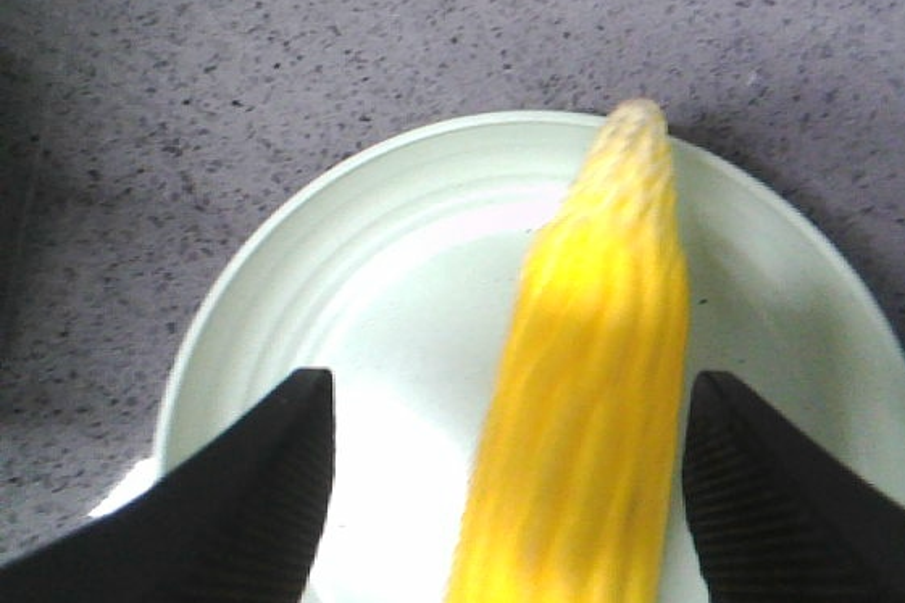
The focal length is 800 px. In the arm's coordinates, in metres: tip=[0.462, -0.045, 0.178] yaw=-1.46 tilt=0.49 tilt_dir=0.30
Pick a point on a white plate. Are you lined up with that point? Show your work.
White plate: pixel (378, 279)
Going straight down, the gripper lands at: (535, 399)
Gap right in the image: about -0.049 m
Gap up in the image: about 0.028 m
Image right, in the arm's axes = (cos(yaw), sin(yaw)) = (cos(-1.46), sin(-1.46)) = (0.111, -0.994)
Image up, in the arm's axes = (-sin(yaw), cos(yaw)) = (0.994, 0.111)
Move = gap right * image right + gap up * image up = -0.049 * (0.111, -0.994) + 0.028 * (0.994, 0.111) = (0.022, 0.052) m
New position = tip + move = (0.462, -0.045) + (0.022, 0.052) = (0.484, 0.007) m
Length of the move = sqrt(0.022^2 + 0.052^2) = 0.056 m
Lined up (within 0.02 m)? 0.056 >= 0.02, so no
